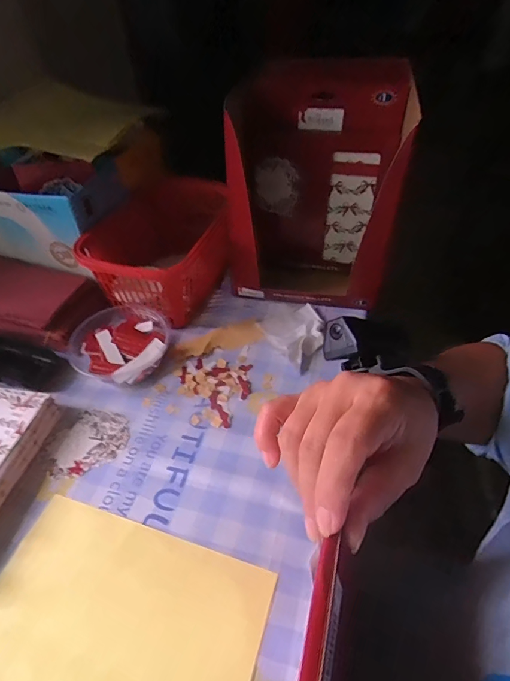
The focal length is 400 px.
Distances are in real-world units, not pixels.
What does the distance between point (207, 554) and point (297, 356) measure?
0.230 m

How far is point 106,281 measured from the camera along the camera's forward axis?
49.2cm

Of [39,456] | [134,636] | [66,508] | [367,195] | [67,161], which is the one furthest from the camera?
[367,195]

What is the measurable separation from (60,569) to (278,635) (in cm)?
18.5

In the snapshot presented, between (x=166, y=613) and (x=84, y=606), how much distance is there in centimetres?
6.5

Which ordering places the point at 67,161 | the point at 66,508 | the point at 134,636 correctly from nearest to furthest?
1. the point at 134,636
2. the point at 66,508
3. the point at 67,161

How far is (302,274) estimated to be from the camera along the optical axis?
23.33 inches

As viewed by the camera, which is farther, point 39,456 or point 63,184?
point 63,184

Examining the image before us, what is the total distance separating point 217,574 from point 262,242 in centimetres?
41.6

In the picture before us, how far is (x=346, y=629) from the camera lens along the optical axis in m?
0.381

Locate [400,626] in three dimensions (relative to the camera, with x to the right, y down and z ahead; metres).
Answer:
(0.133, 0.261, 0.368)

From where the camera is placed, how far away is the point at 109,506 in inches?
14.69

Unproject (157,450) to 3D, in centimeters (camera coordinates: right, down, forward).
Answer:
(-10.1, 11.3, 41.2)

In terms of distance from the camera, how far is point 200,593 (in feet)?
1.065

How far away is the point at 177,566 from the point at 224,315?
0.997 feet

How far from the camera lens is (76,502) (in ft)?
1.231

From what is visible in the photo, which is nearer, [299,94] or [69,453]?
[69,453]

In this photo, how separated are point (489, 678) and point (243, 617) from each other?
16.4cm

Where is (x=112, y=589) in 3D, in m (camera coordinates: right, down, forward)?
(-0.116, 0.202, 0.325)

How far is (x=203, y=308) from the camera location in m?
0.551

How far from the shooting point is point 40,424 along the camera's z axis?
0.408m

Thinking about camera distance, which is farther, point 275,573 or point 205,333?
point 205,333

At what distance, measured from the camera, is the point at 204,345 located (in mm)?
501
